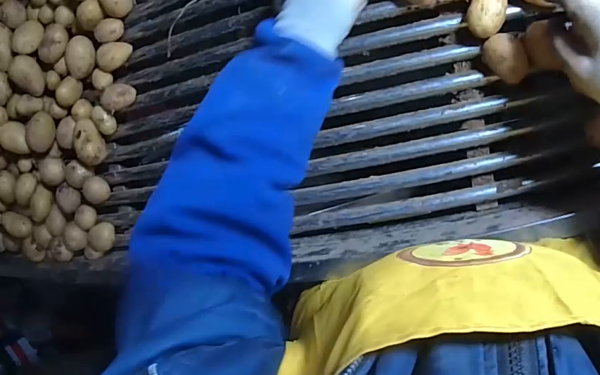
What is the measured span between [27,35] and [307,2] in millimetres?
480

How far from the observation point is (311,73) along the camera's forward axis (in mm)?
329

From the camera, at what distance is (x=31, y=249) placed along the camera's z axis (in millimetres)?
671

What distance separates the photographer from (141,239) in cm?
32.6

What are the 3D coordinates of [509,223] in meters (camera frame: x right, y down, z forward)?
(0.210, 0.043, 0.406)

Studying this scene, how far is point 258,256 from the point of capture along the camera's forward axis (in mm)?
338

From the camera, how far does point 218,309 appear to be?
0.27m

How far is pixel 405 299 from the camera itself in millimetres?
201

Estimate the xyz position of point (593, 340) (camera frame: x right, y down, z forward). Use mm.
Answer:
(122, 74, 150)

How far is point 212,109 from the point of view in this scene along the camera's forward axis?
330mm

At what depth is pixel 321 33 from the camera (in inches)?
13.16

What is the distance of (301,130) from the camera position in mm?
341

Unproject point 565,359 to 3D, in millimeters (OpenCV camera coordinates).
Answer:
(104, 78, 146)
